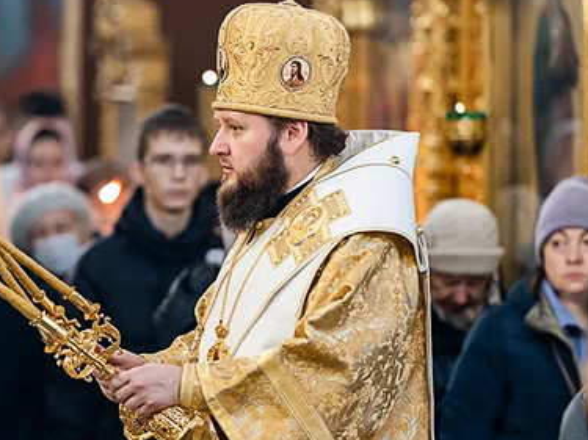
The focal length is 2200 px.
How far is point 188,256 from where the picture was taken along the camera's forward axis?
617 centimetres

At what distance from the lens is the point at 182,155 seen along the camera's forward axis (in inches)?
245

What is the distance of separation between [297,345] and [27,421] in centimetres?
211

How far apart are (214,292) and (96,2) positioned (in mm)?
11008

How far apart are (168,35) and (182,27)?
0.11 metres

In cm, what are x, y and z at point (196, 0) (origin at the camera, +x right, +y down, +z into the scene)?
(-66, -149, 1498)

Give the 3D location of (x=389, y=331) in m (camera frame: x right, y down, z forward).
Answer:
(0.19, 0.22, 4.26)

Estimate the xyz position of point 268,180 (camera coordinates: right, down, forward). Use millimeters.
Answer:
(-51, -80, 4495)

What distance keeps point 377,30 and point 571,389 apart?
4587 mm

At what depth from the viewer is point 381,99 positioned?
31.5 ft

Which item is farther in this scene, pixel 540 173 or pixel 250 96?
pixel 540 173

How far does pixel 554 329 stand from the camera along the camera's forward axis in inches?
206

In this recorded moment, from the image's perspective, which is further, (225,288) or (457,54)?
(457,54)

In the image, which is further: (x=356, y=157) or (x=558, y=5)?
(x=558, y=5)

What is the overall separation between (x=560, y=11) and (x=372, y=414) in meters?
3.43

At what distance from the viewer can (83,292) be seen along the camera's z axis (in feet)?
19.9

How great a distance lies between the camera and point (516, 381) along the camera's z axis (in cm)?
522

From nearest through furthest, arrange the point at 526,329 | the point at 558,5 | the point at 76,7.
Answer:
the point at 526,329
the point at 558,5
the point at 76,7

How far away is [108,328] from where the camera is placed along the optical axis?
14.1 ft

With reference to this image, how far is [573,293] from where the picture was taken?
5340 millimetres

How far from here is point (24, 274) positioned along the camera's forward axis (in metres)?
4.39

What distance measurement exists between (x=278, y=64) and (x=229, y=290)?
18.8 inches

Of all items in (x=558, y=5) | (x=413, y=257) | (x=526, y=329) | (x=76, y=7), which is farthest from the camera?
(x=76, y=7)
